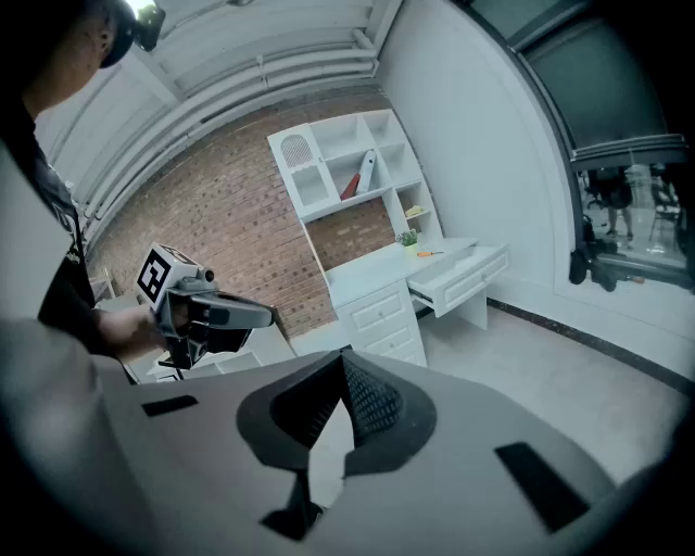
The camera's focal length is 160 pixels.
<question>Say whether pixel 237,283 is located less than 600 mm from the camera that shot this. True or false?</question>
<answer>false</answer>
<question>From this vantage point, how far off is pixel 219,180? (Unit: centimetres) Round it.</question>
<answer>It's 115 cm away.</answer>
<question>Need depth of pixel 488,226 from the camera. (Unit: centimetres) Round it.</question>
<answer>About 100 cm from the camera.</answer>
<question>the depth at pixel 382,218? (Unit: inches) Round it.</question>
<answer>The depth is 56 in.</answer>
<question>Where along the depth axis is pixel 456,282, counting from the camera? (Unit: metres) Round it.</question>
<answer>0.63 m from the camera.</answer>
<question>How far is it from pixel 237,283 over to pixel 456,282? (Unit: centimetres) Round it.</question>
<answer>About 159 cm, straight-line.</answer>
